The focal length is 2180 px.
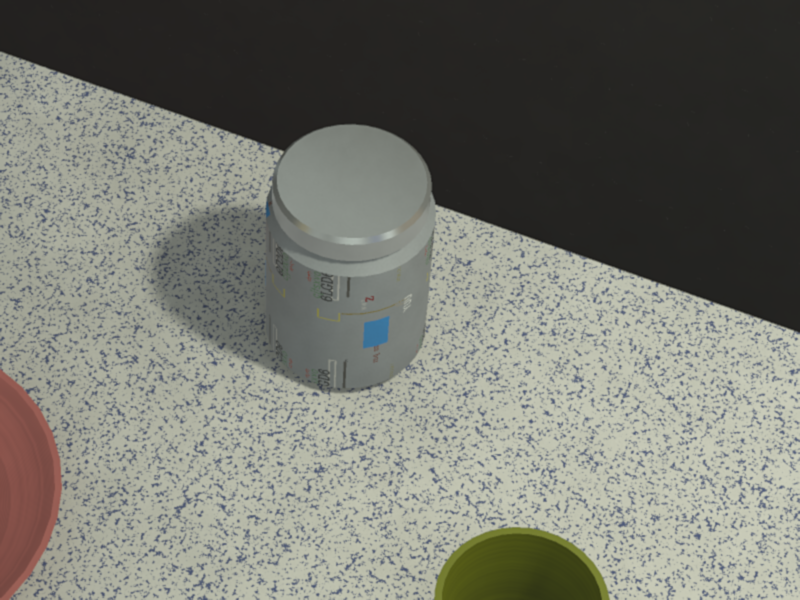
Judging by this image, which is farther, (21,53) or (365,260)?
(21,53)

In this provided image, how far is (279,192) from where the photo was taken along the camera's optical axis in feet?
3.08

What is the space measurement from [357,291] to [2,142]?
0.24 metres

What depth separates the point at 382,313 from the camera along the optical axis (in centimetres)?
96.2

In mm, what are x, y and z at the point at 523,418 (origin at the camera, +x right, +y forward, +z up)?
(57, 1003, -54)

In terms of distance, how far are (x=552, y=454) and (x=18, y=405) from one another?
241 mm

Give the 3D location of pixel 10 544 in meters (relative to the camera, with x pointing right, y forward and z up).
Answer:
(-0.166, 0.932, -0.104)

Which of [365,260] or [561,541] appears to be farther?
[365,260]

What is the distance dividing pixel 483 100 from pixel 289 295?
0.52 m

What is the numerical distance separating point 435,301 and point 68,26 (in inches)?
24.46

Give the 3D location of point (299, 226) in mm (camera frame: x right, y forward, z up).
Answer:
(-43, 929, 31)

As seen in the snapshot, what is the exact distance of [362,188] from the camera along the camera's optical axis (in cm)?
94.2

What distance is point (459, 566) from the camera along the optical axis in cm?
85.7

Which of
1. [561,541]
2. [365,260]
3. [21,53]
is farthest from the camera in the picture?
[21,53]

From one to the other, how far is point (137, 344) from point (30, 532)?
12.3 centimetres

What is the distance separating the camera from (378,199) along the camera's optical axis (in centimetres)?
93.8

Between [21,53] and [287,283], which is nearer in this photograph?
[287,283]

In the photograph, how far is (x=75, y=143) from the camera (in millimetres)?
1094

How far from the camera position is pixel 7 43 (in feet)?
5.30

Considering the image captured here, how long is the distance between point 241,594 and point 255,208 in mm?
218

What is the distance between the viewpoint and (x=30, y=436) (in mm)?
960

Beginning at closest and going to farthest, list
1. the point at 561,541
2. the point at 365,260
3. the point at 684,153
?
the point at 561,541 → the point at 365,260 → the point at 684,153

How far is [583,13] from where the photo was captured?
1.36 metres
